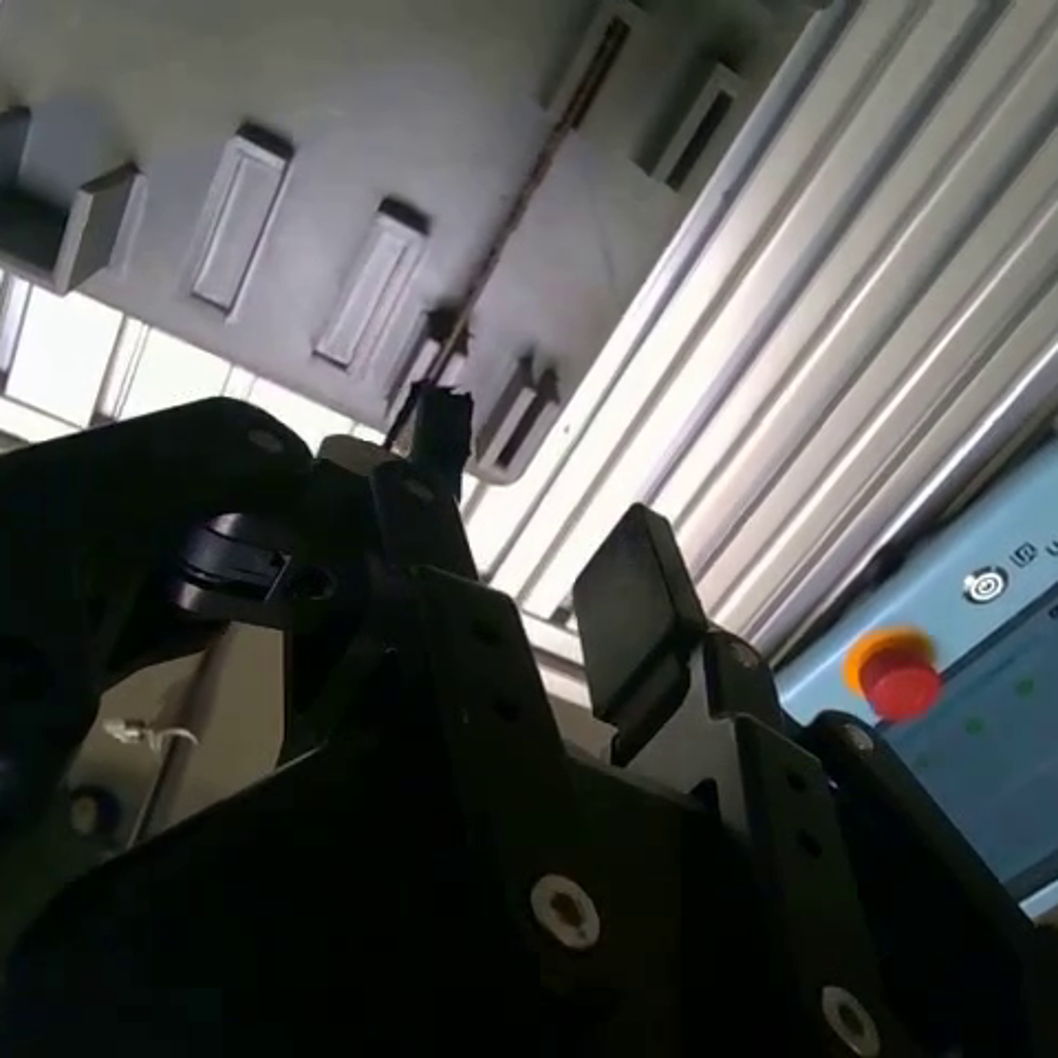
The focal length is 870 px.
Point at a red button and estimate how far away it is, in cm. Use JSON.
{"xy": [898, 682], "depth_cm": 33.8}
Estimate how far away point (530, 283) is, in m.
0.293
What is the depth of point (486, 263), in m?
0.289
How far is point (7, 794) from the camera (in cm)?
6.1
